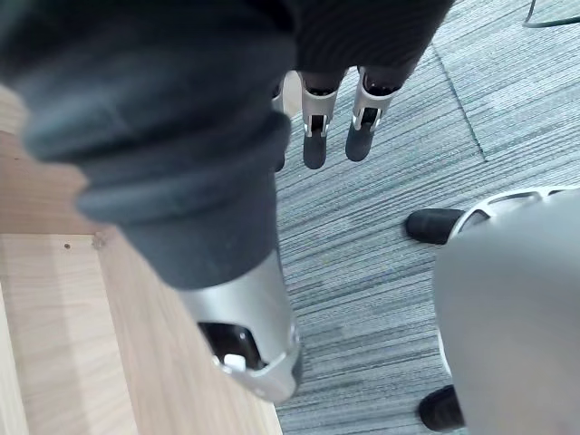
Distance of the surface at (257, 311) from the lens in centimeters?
Roughly 6.9 cm.
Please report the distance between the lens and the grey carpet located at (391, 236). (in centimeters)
Roughly 57.4 cm.
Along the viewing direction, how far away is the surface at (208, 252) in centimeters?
Roughly 6.0 cm.
